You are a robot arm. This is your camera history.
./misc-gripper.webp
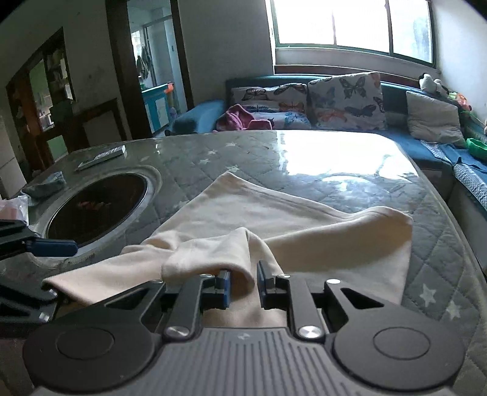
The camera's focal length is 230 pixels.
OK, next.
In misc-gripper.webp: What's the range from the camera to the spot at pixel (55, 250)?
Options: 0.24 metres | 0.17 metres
0.17 metres
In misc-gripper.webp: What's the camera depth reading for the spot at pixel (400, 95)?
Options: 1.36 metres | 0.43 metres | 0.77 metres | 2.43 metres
1.36 metres
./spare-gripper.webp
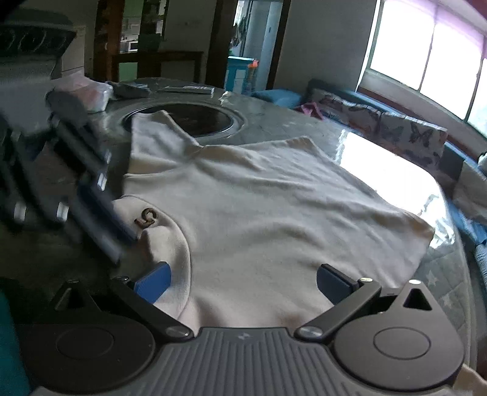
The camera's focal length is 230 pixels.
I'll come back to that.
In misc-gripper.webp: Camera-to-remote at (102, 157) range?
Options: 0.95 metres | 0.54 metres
0.54 metres
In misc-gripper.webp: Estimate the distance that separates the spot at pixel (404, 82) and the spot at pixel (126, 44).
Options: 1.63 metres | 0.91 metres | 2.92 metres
2.92 metres
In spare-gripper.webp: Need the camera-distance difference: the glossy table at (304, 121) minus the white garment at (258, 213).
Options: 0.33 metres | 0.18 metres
0.33 metres
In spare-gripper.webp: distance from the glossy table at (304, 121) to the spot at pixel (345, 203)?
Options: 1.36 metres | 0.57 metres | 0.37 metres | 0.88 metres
0.37 metres
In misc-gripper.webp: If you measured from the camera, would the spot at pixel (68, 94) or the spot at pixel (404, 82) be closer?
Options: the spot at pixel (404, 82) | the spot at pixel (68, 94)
the spot at pixel (404, 82)
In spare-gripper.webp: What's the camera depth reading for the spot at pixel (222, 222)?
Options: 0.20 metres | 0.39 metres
0.20 metres
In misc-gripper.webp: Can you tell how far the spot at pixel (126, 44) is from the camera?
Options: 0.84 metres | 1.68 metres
1.68 metres
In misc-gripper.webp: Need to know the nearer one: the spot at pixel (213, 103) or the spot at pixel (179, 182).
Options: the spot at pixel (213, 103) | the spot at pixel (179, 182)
the spot at pixel (179, 182)
